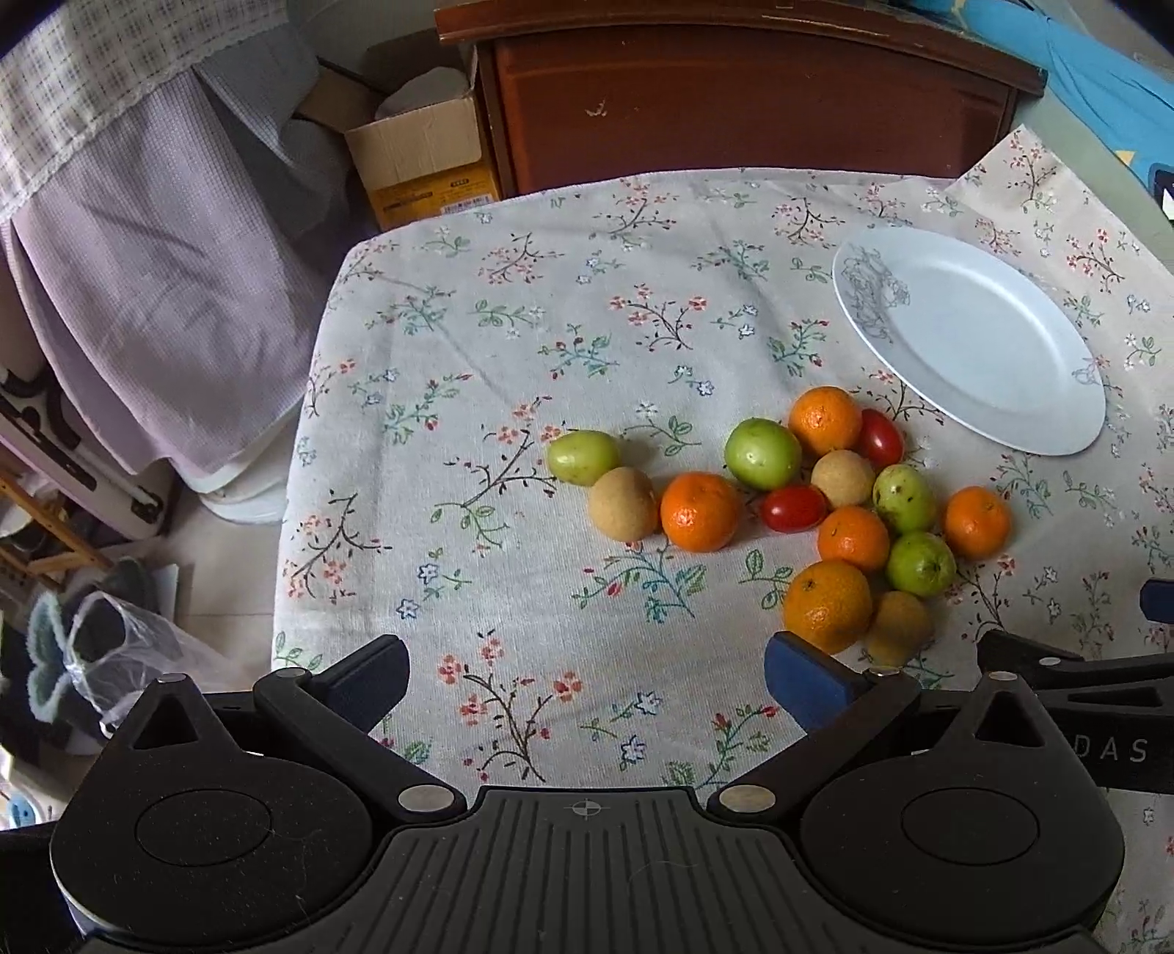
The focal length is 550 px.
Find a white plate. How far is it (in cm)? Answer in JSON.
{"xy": [955, 323], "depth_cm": 27.6}
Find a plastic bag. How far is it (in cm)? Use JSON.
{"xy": [136, 657], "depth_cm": 38.4}
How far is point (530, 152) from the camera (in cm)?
33.2
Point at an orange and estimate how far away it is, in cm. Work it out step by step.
Position in the image: (698, 505)
Edges: (660, 508), (740, 516)
Apparent size = √((740 - 660)² + (516 - 508)²) = 80 px
Real size ≈ 3.1 cm
Distance = focal length × real size / apparent size = 550 × 3.1 / 80 = 21.3 cm
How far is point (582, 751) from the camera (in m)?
0.180
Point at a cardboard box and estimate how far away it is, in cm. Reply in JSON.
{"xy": [422, 164], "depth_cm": 42.4}
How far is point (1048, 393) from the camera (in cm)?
24.2
